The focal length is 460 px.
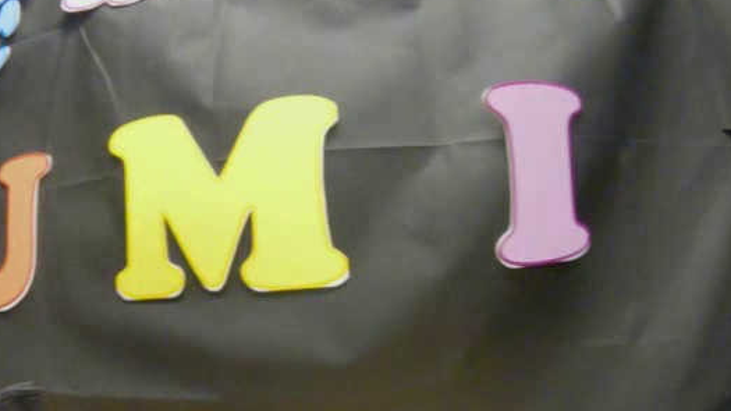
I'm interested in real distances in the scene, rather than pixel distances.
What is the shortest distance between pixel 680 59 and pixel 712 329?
0.579 meters

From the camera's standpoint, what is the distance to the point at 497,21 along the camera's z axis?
665mm

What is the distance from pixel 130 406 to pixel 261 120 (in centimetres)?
54.6

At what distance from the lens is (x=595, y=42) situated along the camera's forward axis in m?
0.651

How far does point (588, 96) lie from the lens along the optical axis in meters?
0.643

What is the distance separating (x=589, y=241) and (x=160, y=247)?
2.104 ft

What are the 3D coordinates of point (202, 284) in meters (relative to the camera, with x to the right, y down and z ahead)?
(-0.237, 0.123, 0.609)

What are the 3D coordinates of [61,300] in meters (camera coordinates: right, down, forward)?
(-0.516, 0.153, 0.615)

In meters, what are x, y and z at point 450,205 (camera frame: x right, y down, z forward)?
(0.119, -0.002, 0.623)

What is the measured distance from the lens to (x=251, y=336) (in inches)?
23.38

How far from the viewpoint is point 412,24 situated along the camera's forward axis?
664 mm

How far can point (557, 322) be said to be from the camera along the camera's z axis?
0.603m

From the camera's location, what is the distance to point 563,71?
64.7 centimetres

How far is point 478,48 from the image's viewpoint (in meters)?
0.658

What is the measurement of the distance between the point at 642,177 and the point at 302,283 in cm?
56.6

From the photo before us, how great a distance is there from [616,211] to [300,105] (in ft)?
1.678

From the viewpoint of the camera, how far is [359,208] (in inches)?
24.48

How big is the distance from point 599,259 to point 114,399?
0.814 m
